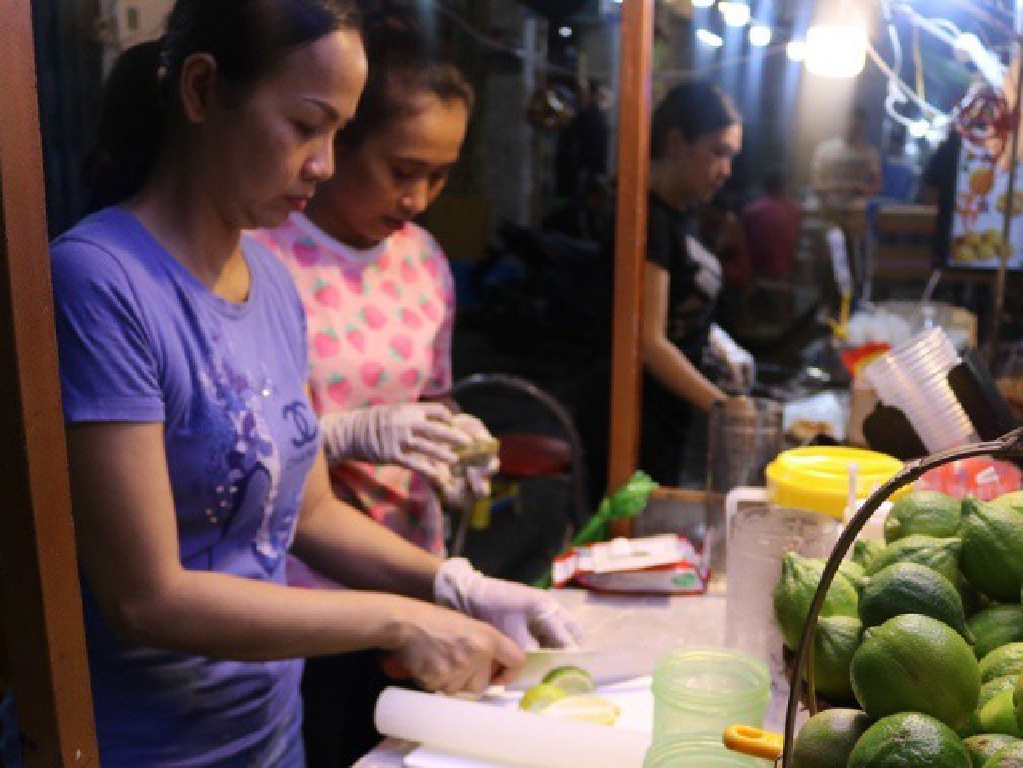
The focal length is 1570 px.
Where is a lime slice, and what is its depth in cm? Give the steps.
Pixel: (585, 709)
Opposite edges: (544, 708), (620, 712)
Size in pixels = √((620 - 544)² + (712 - 708)²) = 76 px
Actual size ≈ 6.0 cm
Distance from the camera = focal length × actual size / size in pixels = 1570 × 6.0 / 76 = 123.9 cm
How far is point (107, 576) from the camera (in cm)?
120.7
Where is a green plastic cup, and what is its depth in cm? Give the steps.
Pixel: (708, 692)
Opposite edges: (654, 700), (769, 684)
Size in pixels = √((769 - 654)² + (700 - 684)²) = 116 px
Actual size ≈ 8.2 cm
Distance from the camera = focal length × actual size / size in pixels = 1570 × 8.2 / 116 = 111.0 cm
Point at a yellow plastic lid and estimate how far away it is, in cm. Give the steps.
Pixel: (827, 477)
Opposite edges: (768, 484), (902, 466)
Size in pixels = √((902 - 768)² + (484 - 466)²) = 135 px
Actual size ≈ 12.1 cm
Distance from the camera = focal length × actual size / size in pixels = 1570 × 12.1 / 135 = 140.7 cm
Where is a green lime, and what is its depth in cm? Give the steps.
Pixel: (916, 671)
Opposite edges: (852, 656), (979, 685)
Size in pixels = √((979 - 852)² + (685 - 656)²) = 130 px
Actual size ≈ 7.3 cm
Distance from the camera = focal length × actual size / size in pixels = 1570 × 7.3 / 130 = 88.2 cm
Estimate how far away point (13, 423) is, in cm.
94.0
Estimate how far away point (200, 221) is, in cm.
130.3
